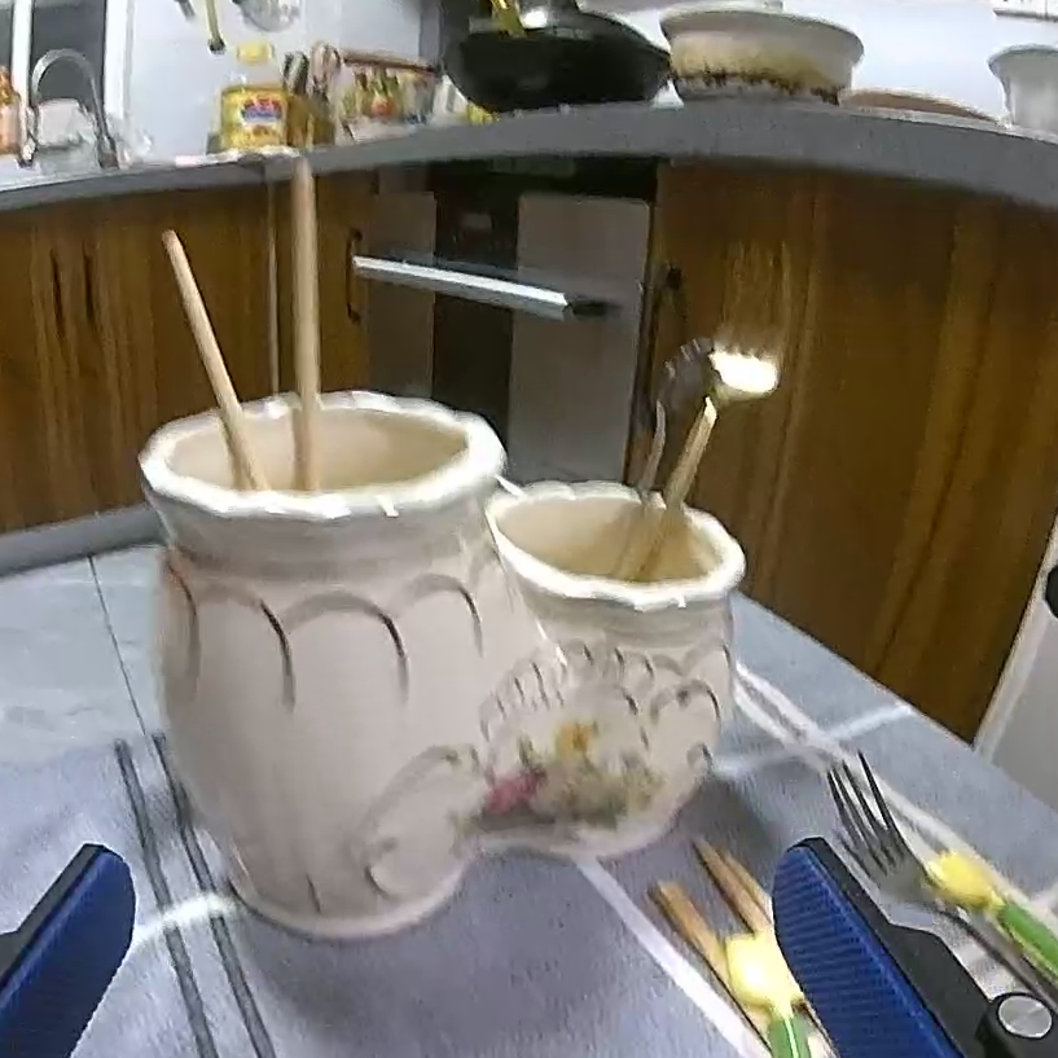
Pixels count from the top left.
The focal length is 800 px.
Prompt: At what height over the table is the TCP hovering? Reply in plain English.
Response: The drop is 8.9 centimetres.

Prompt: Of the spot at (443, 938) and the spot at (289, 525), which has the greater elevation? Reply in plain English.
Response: The spot at (289, 525) is higher.

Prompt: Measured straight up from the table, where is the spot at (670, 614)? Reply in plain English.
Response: It's 9.0 centimetres up.

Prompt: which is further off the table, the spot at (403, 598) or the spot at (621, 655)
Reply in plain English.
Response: The spot at (403, 598) is higher.

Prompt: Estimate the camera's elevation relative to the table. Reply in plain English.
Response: It's 18.7 centimetres up.

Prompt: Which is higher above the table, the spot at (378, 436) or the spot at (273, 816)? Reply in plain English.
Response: It's the spot at (378, 436).

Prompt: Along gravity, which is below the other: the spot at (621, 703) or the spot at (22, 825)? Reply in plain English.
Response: It's the spot at (22, 825).

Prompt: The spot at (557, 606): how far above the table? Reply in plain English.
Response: It's 8.9 centimetres up.

